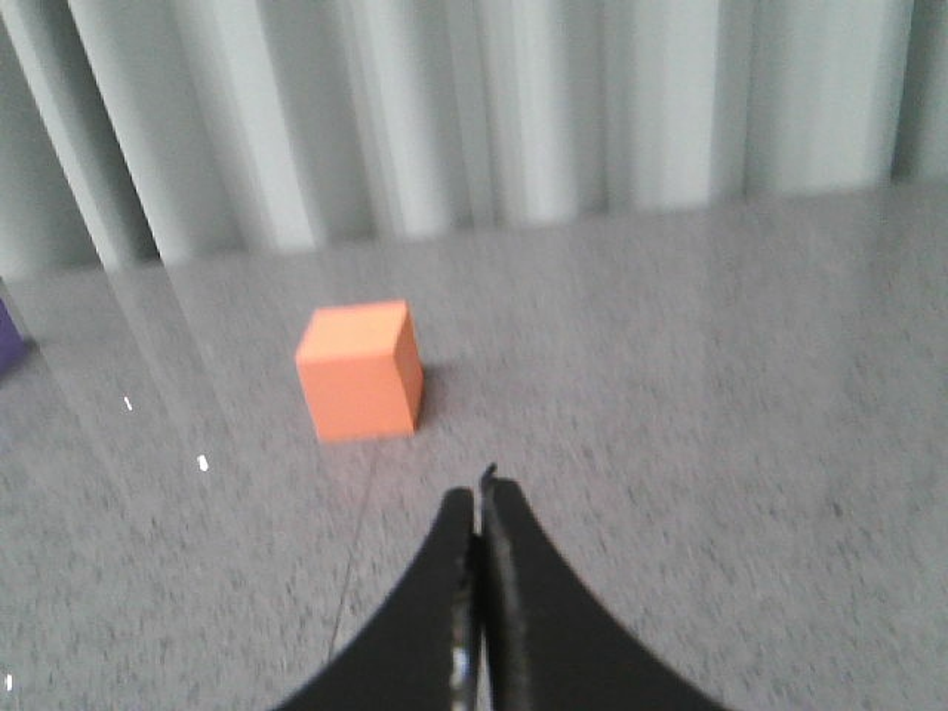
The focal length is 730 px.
### How distant is the orange block from the gripper fingertips? Answer in meters.
0.315 m

